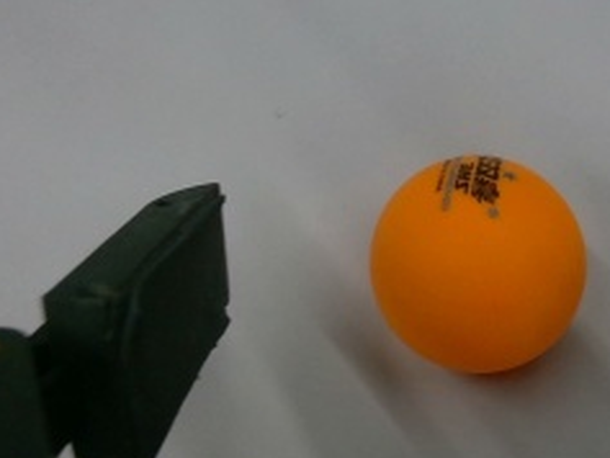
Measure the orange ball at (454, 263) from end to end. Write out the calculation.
Actual size ≈ 3.7 cm
Edge pixels: (371, 263), (585, 263)
Apparent size = 585 - 371 = 214 px
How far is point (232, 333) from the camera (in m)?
0.117
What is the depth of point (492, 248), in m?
0.088
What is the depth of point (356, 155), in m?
0.136
